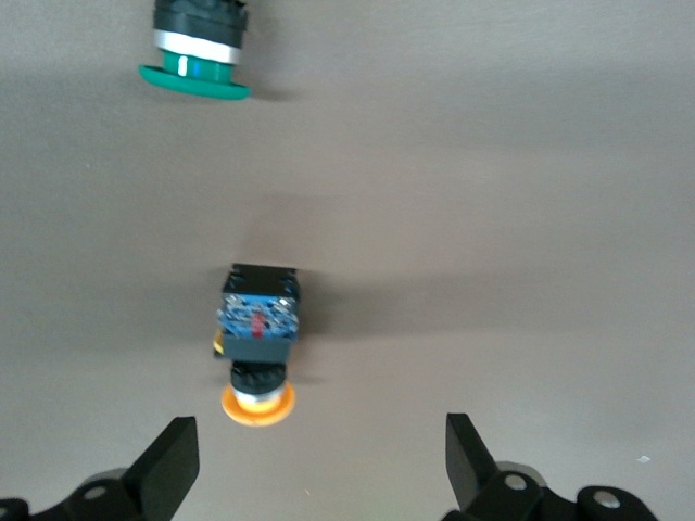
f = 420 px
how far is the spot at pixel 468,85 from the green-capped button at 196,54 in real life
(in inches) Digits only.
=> 4.2
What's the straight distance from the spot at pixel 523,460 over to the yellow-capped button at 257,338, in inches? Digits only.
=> 8.8
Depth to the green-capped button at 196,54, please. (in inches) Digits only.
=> 5.4
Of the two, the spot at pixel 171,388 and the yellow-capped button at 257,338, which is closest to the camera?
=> yellow-capped button at 257,338
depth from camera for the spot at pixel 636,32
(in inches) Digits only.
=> 6.7
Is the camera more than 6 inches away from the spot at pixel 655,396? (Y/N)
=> Y.
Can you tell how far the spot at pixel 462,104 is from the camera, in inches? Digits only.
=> 7.0
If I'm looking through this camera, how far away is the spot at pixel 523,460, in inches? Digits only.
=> 11.8
